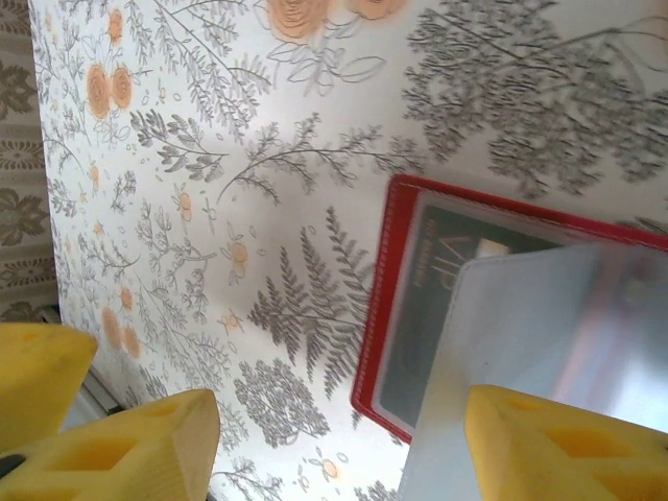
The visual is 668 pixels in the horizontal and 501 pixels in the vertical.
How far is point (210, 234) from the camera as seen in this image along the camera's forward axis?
0.789ft

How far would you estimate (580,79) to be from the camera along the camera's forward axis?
111 mm

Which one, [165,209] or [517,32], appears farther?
[165,209]

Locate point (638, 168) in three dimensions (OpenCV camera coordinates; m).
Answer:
(0.080, -0.022, 0.106)

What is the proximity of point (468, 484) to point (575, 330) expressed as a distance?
5.2 centimetres

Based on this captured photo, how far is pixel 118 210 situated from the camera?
31.8cm

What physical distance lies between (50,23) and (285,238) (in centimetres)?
32.2

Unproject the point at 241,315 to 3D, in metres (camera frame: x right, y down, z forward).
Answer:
(-0.055, 0.038, 0.234)

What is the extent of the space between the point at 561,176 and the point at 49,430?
0.20m

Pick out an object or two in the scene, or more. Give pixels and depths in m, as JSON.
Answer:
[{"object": "pale glossy pocket leaf", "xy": [543, 334], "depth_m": 0.110}]

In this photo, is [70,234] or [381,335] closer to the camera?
[381,335]

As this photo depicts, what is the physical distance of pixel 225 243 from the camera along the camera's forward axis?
232mm

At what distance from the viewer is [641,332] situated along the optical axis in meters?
0.11

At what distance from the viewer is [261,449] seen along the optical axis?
0.24m

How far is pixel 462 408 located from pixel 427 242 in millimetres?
57

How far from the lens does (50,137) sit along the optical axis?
392 mm

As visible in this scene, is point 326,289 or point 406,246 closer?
point 406,246

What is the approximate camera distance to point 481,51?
0.415 feet
